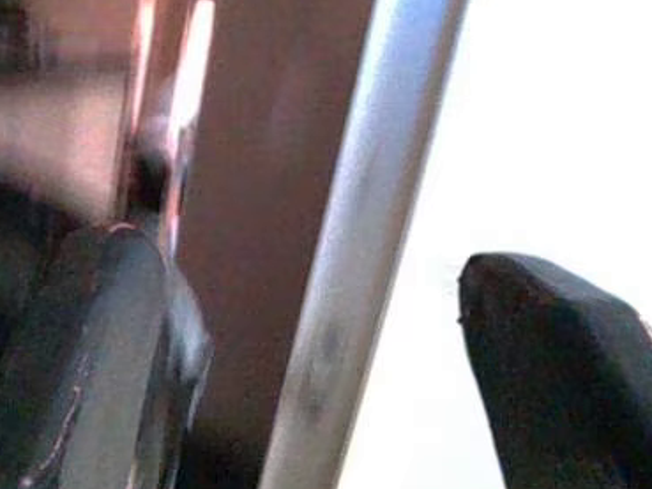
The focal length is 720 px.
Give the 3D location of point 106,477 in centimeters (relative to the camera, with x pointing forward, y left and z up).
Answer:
(6.8, 2.1, -2.2)

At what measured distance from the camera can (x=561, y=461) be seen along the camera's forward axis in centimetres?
7.5

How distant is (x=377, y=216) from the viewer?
0.39 m

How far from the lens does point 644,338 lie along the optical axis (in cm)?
7.6

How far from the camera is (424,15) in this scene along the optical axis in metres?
0.35

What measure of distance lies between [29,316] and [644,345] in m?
0.06

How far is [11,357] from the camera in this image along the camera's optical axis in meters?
0.06

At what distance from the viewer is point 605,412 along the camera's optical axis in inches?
2.70

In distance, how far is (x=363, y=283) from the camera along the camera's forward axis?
403mm

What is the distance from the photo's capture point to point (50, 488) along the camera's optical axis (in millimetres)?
58

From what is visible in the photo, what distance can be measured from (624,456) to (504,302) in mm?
29

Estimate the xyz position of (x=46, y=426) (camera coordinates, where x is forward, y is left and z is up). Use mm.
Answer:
(59, 24, -15)

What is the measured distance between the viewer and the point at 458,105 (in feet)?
1.22

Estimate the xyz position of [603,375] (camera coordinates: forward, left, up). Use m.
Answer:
(0.071, -0.026, -0.012)

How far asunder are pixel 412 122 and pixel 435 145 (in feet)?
0.06

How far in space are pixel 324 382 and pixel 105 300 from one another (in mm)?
363
